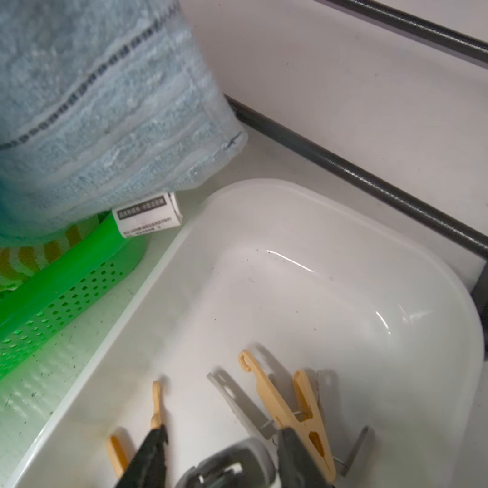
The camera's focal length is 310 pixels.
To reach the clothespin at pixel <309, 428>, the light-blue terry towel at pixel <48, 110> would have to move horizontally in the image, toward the right.
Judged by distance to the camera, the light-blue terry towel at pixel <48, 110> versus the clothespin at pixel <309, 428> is closer.
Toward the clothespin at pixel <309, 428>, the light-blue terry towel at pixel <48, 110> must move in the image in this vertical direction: down.
